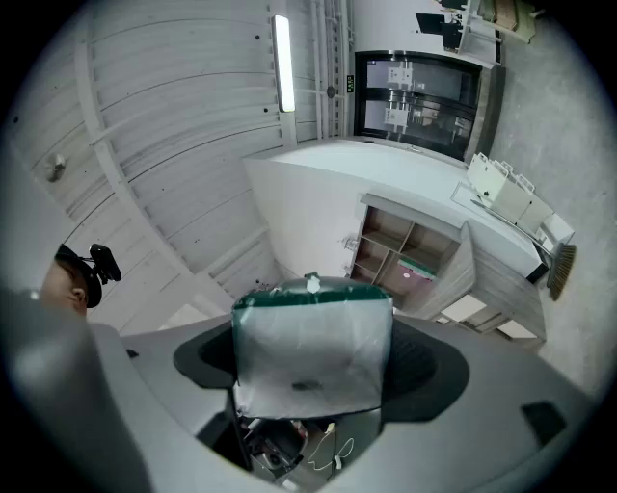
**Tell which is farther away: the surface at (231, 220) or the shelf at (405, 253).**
The surface at (231, 220)

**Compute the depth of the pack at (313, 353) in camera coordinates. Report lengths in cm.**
6 centimeters

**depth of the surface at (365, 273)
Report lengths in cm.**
136 centimeters

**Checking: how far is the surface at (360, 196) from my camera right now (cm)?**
93 centimeters

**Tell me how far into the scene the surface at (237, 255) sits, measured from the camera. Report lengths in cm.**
215 centimeters

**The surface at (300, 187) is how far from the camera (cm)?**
123 centimeters

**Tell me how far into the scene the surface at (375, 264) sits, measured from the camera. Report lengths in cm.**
115 centimeters

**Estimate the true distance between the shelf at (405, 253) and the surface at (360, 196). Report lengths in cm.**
47 centimeters

